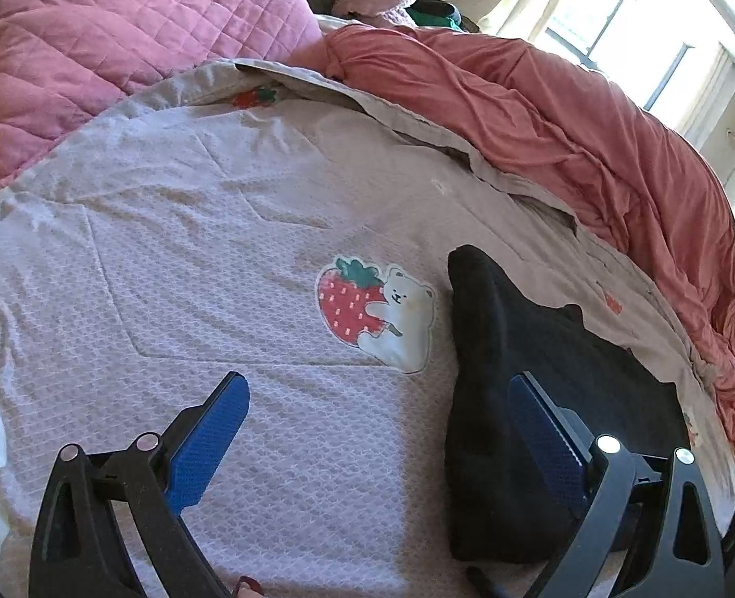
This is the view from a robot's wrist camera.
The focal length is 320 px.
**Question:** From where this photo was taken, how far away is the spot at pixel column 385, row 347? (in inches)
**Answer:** 7.7 inches

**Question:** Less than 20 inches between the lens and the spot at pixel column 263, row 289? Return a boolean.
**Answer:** true

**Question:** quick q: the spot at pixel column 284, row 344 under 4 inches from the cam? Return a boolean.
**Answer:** false

